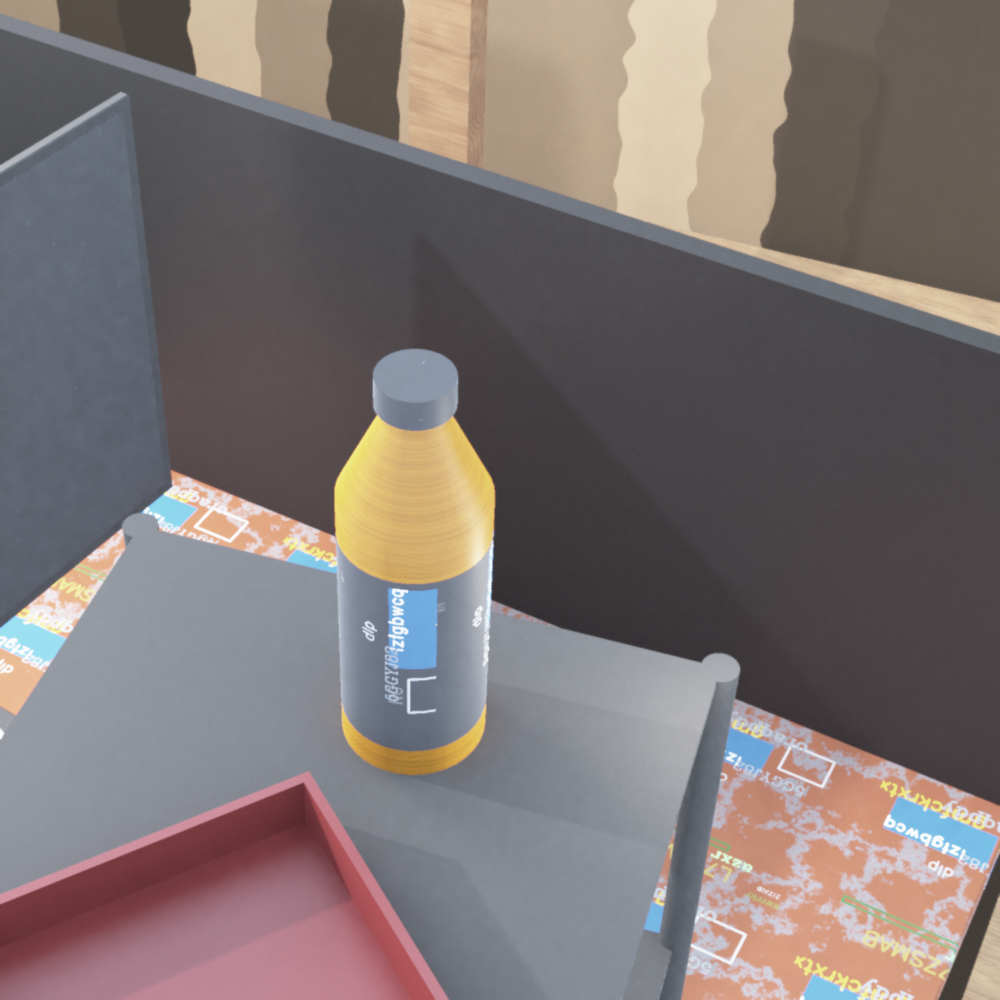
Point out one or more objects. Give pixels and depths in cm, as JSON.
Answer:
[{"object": "bottle", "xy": [414, 574], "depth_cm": 69.7}]

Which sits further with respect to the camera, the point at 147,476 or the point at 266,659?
the point at 147,476

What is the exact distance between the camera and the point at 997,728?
150.2cm

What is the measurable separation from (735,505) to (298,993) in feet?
2.81

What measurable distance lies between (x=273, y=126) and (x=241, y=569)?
708mm

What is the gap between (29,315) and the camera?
136.3 cm

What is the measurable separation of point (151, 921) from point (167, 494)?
3.622 ft

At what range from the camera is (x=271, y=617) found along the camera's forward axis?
2.746ft

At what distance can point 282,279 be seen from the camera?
1584mm

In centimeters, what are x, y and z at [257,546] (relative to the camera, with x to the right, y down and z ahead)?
(-22.2, 4.3, 174.5)

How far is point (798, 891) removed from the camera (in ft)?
4.87

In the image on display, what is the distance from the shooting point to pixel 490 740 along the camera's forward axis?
79.0 centimetres

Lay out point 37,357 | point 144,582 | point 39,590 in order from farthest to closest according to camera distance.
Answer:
point 39,590 → point 37,357 → point 144,582

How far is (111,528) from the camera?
5.125 feet

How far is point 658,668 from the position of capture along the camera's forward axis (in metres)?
0.82

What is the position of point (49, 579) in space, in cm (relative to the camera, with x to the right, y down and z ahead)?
(-35.9, 6.3, 151.7)

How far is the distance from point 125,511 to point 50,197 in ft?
1.06

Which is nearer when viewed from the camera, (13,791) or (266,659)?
(13,791)
